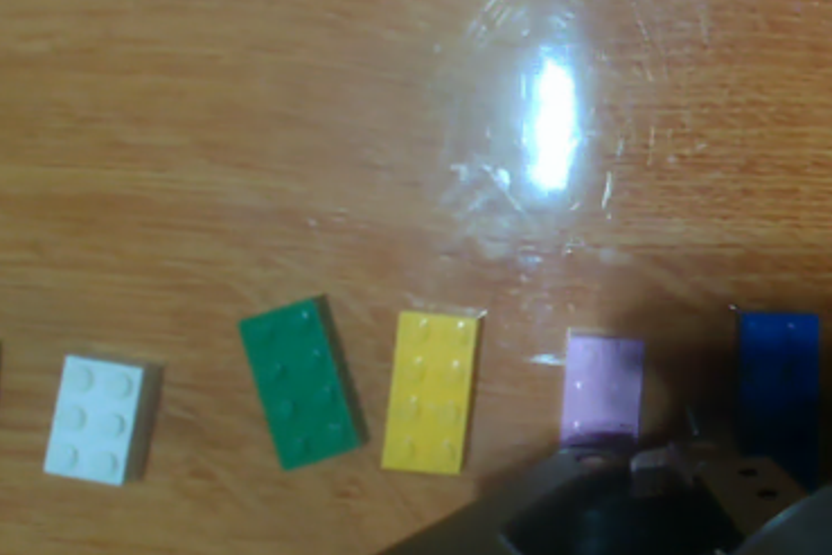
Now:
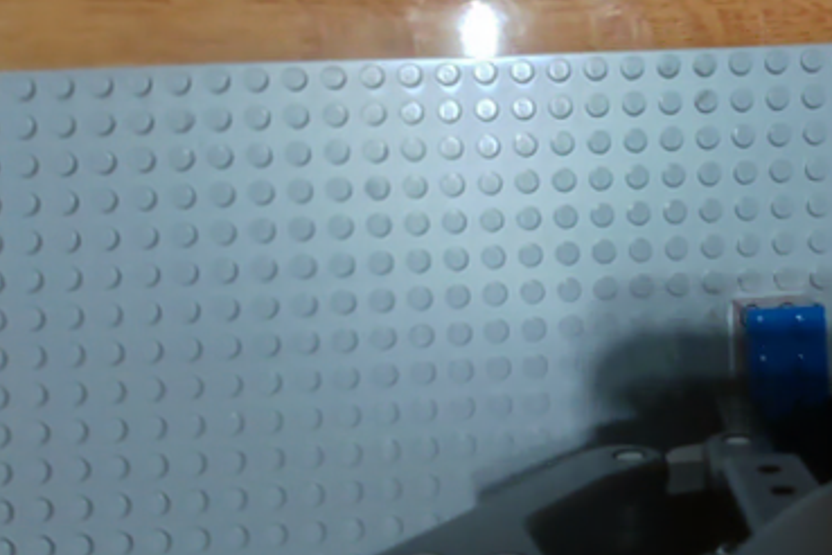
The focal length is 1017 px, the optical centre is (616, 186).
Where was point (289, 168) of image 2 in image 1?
out of view
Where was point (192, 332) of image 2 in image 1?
out of view
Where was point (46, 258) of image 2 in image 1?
out of view
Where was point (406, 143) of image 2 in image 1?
out of view
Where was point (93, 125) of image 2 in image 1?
out of view
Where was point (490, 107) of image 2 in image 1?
out of view
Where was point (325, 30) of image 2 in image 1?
out of view
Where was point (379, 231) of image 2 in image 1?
out of view
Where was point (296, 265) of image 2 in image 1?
out of view
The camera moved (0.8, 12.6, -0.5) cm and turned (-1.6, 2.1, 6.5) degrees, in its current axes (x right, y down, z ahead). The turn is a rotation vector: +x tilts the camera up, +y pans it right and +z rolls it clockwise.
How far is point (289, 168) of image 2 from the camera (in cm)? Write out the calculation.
Match in image 1: out of view, so can't triangulate
Depth ≈ 21.8 cm
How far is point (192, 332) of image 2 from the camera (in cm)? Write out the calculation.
Match in image 1: out of view, so can't triangulate
Depth ≈ 21.5 cm
